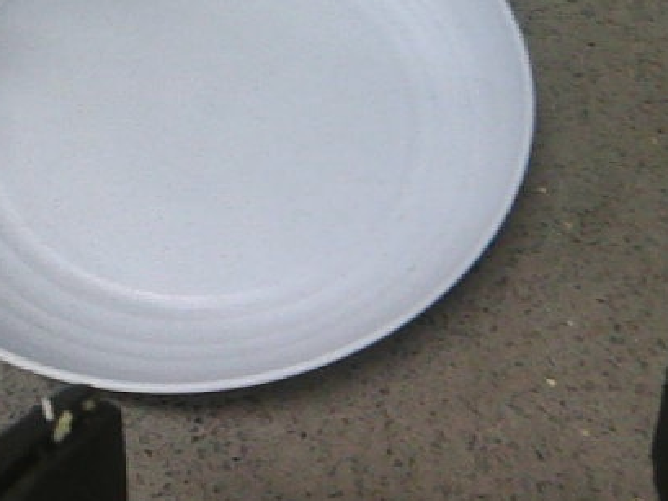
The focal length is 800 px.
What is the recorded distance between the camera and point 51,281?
0.26 metres

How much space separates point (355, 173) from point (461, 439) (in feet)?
0.33

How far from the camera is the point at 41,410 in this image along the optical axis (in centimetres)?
10.6

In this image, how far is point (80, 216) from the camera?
273 millimetres

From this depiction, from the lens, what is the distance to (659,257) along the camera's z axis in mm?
285

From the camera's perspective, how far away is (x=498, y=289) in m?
0.28

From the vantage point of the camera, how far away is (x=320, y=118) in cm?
29.9

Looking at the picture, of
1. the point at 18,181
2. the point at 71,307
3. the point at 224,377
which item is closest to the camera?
the point at 224,377

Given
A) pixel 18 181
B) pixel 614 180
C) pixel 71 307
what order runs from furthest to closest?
1. pixel 614 180
2. pixel 18 181
3. pixel 71 307

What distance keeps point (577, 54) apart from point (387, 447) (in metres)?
0.18

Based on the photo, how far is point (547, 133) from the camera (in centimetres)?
30.7

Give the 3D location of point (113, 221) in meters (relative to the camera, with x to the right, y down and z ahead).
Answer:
(-0.074, -0.010, 0.273)

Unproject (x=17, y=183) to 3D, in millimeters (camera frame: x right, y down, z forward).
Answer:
(-107, -23, 277)

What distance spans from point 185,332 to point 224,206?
49mm

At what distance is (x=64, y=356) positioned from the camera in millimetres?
233

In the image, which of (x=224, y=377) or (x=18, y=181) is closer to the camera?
(x=224, y=377)

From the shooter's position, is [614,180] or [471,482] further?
[614,180]

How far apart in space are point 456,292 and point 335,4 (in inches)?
5.14

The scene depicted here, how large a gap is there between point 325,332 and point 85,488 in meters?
0.14

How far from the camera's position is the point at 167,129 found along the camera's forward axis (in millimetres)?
292

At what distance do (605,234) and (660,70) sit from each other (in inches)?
3.39

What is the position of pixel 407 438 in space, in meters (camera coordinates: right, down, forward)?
(0.023, 0.058, 0.249)

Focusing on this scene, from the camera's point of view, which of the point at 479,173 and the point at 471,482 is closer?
the point at 471,482
